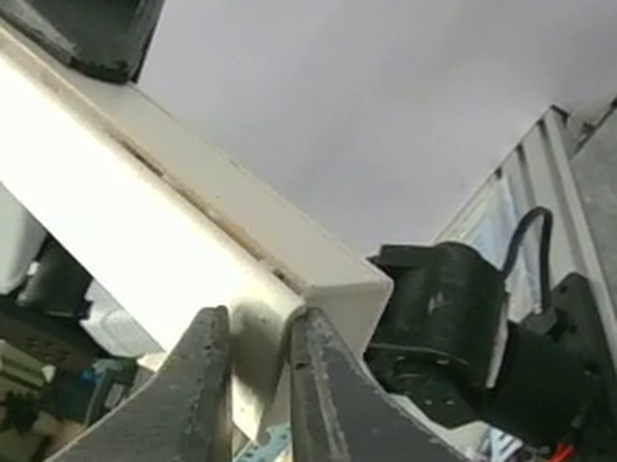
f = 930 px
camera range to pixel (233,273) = 15 centimeters
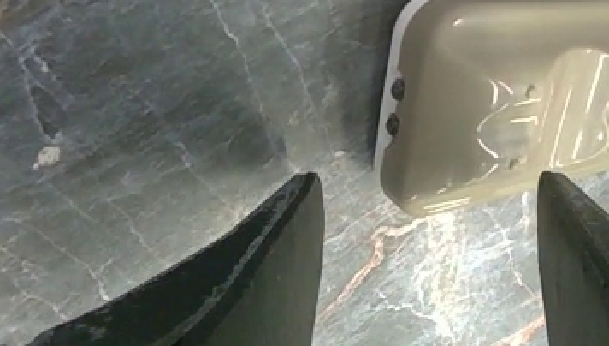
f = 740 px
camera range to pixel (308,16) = 14 centimeters
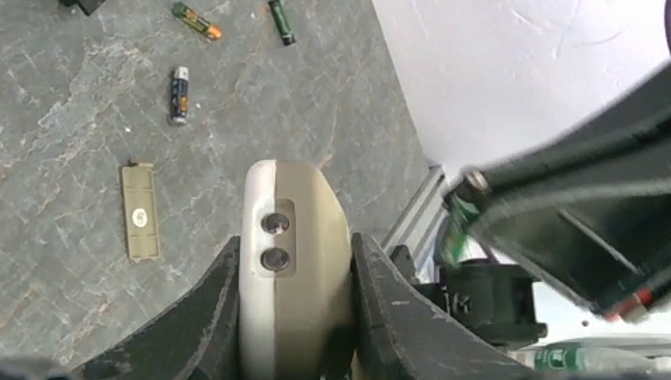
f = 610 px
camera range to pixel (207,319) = 9 centimeters
